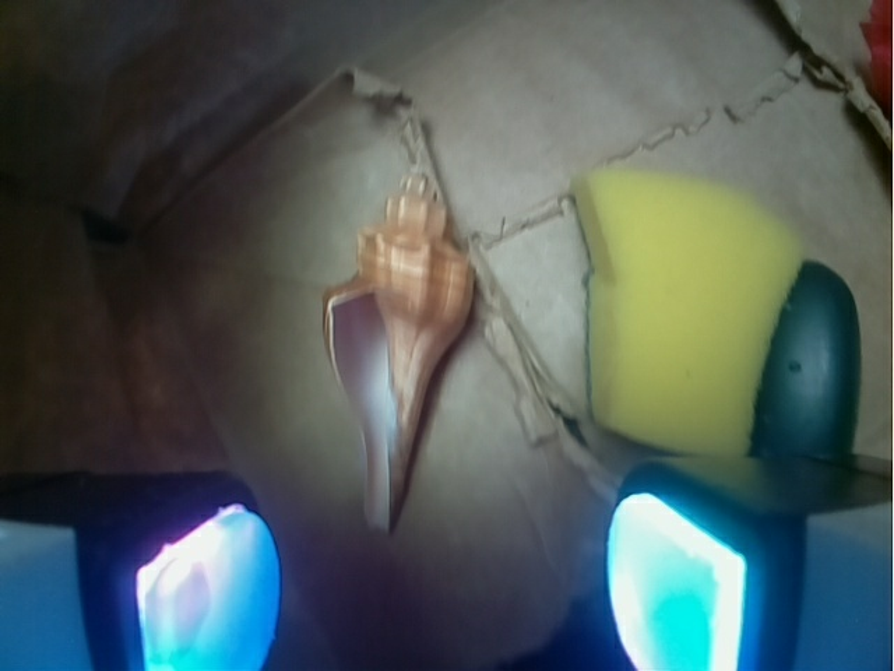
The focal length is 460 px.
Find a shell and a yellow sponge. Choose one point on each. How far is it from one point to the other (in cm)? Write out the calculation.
Shell: pixel (393, 320), depth ≈ 10.0 cm
Yellow sponge: pixel (696, 266), depth ≈ 8.6 cm
Offset across the image ≈ 6.0 cm
Depth offset = 10.0 - 8.6 = 1.4 cm
Total distance = √(offset across the image² + depth offset²) = √(6.0² + 1.4²) = 6.2 cm
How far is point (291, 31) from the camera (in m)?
0.12
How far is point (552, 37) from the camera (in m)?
0.12
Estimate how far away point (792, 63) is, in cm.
11.0
